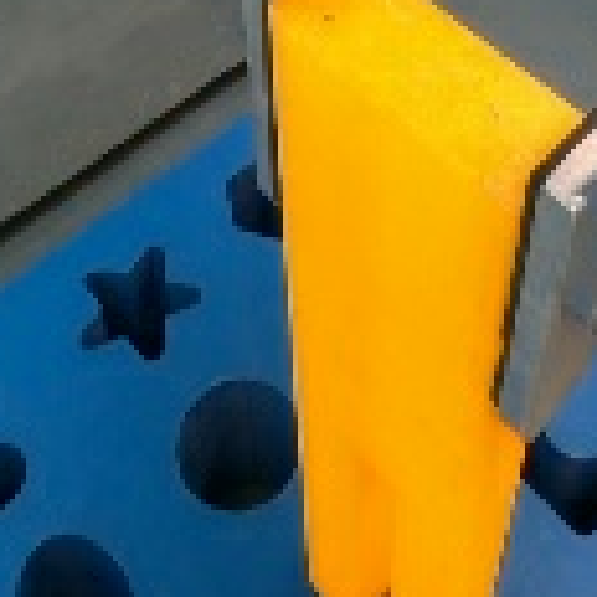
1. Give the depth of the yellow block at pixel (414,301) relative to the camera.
Roughly 0.137m.
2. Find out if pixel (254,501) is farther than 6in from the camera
Yes.
